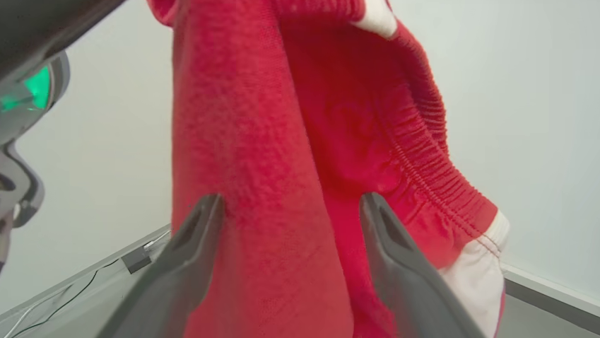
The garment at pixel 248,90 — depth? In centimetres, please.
9.7 centimetres.

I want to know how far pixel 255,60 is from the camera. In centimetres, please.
9.7 centimetres.

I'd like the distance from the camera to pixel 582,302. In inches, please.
21.0 inches.

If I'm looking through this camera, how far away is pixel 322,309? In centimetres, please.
10.7 centimetres.

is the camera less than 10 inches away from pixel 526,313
No.

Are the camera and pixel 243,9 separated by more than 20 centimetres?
No.

